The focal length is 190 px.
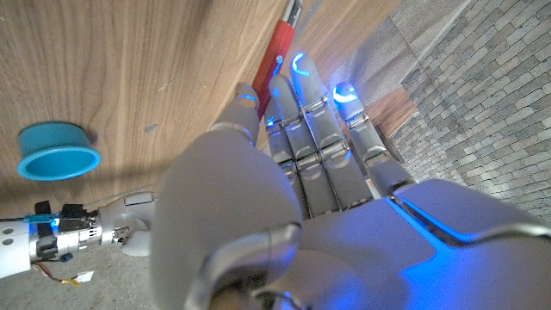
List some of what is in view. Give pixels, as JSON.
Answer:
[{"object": "blue cup", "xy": [58, 154]}, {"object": "red-handled fork", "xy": [277, 47]}]

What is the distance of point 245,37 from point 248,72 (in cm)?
7.5

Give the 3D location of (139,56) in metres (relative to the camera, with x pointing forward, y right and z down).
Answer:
(0.230, -0.166, -0.120)

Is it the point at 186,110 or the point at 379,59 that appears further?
the point at 379,59

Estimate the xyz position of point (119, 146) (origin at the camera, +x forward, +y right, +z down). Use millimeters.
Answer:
(343, -282, -29)

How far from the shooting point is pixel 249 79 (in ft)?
1.252

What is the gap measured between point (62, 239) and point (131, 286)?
43.3 centimetres

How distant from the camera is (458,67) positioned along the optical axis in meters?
0.434

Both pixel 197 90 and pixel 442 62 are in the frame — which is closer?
pixel 197 90

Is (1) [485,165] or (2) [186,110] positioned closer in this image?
(2) [186,110]

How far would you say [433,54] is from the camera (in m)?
0.453

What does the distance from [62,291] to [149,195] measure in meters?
0.430

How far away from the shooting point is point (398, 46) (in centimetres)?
48.7

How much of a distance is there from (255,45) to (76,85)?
238 mm

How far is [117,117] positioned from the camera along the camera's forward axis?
28.8 cm

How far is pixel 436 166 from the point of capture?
0.497 meters

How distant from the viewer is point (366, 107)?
0.561m

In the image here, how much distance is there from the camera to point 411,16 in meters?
0.461
